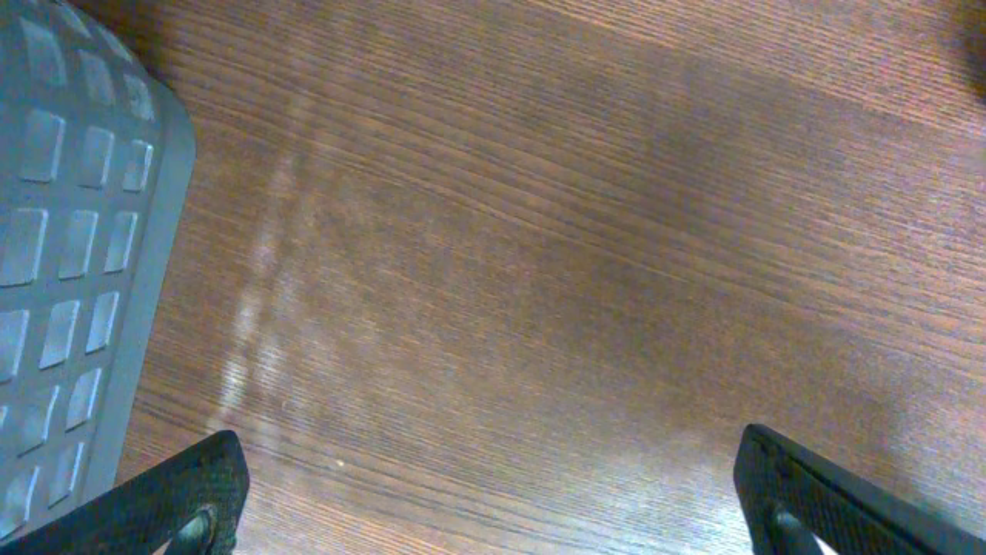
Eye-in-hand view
<question>Compute the x-y correction (end-effector frame, no approach) needed to point the gripper at the grey perforated plastic basket located at 97,141.</question>
<answer>5.8 inches left; 1.5 inches up.</answer>
<question>If the gripper moves 8.4 inches in the direction it points, is it still short of the grey perforated plastic basket located at 97,141, or not?</question>
<answer>Nope.</answer>
